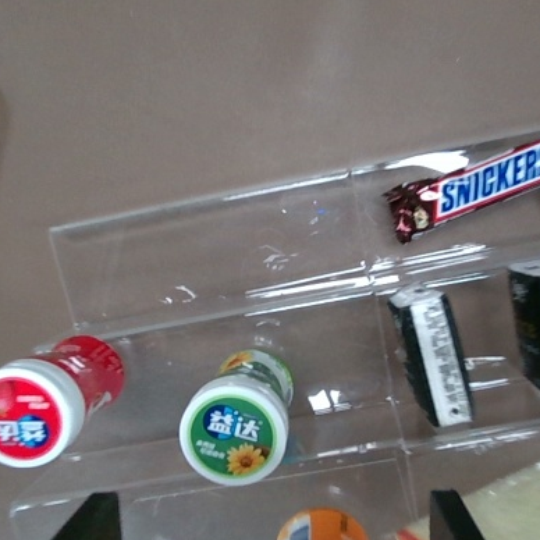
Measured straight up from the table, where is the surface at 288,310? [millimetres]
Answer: 0 millimetres
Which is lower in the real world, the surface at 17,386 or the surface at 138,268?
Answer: the surface at 138,268
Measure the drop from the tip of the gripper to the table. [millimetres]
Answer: 279 millimetres
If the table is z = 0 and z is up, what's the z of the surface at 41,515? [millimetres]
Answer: 146 millimetres
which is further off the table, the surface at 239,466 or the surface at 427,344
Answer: the surface at 239,466
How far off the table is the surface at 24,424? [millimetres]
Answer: 170 millimetres
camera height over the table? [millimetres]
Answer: 424 millimetres
